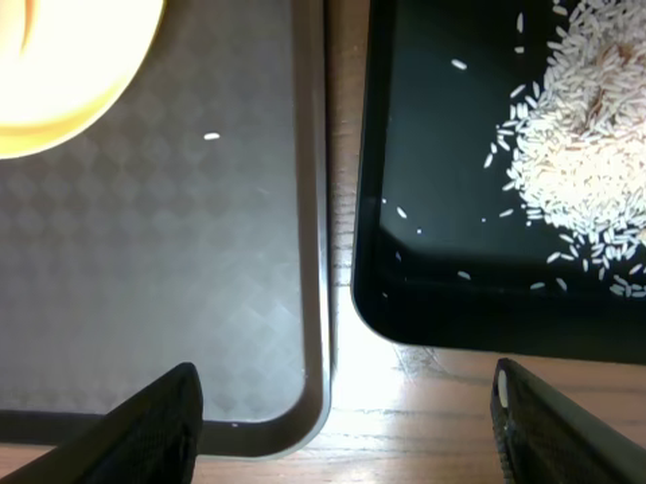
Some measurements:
For alignment with the black tray at [436, 106], the direction of travel is right.
The up/down offset of the black tray at [436, 106] from the tool axis, in the gripper frame, is 1.8 in up.
By my estimate, the black tray at [436, 106] is 7.2 in from the camera.
